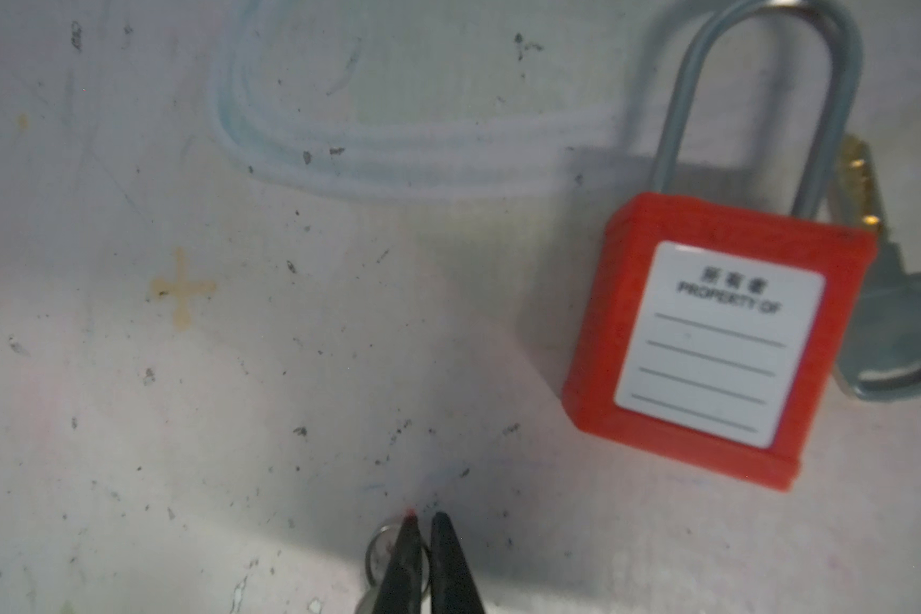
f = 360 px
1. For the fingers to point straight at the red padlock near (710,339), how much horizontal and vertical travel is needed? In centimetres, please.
5.4 cm right, 5.6 cm up
